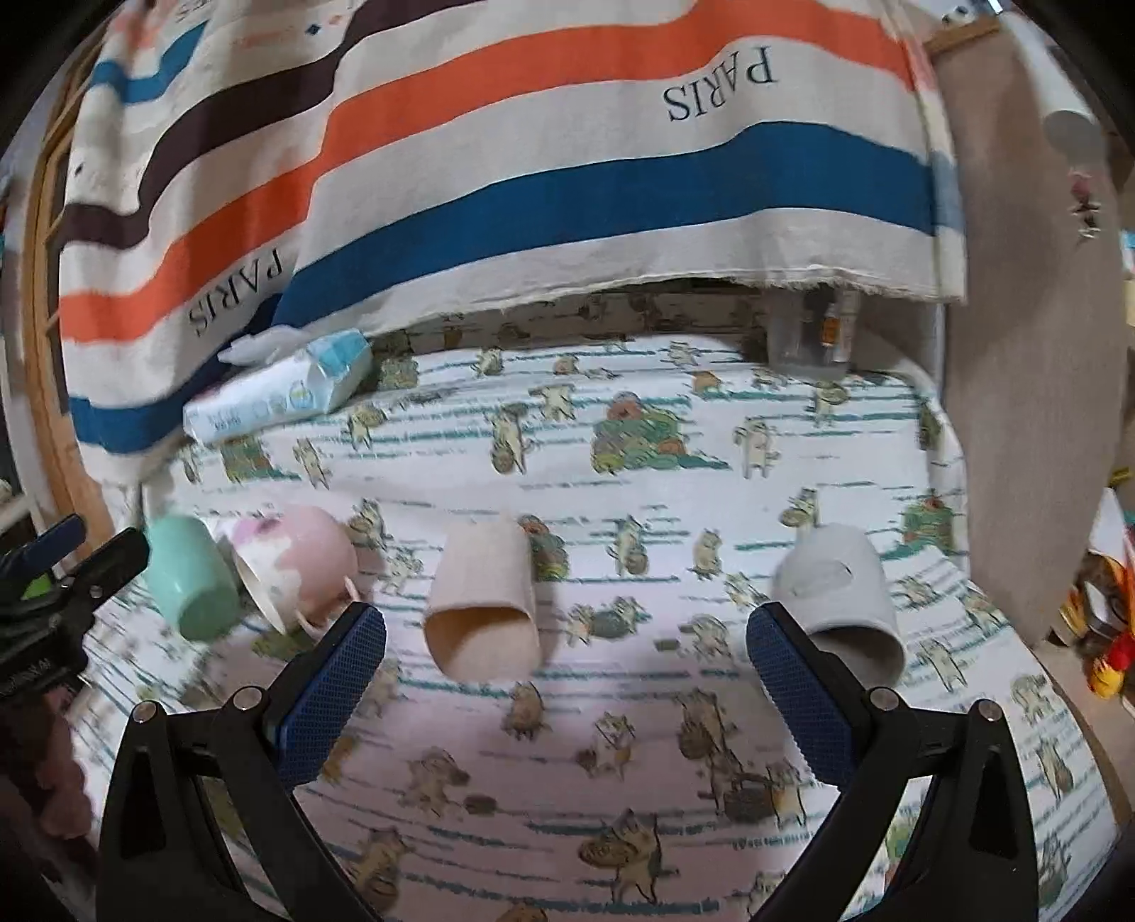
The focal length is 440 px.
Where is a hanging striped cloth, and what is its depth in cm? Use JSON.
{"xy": [569, 176], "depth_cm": 29.1}
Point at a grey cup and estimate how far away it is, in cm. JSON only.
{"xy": [840, 598], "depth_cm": 18.7}
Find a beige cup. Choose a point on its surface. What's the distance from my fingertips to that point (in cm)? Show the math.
Where the fingertips would meet: pixel (570, 598), depth ≈ 12.9 cm
Beige cup: pixel (483, 603), depth ≈ 24.0 cm
Ahead = object depth - fingertip depth = 24.0 - 12.9 = 11.1 cm
Right of the fingertips ≈ -4.9 cm
Down from the fingertips ≈ 3.6 cm
Straight-line distance = sqrt(ahead^2 + right^2 + down^2) = sqrt(11.1^2 + (-4.9)^2 + 3.6^2) = 12.7 cm
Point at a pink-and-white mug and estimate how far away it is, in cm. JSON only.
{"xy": [295, 563], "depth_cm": 28.8}
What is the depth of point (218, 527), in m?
0.35
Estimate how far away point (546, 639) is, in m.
0.29
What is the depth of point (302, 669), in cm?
7.3
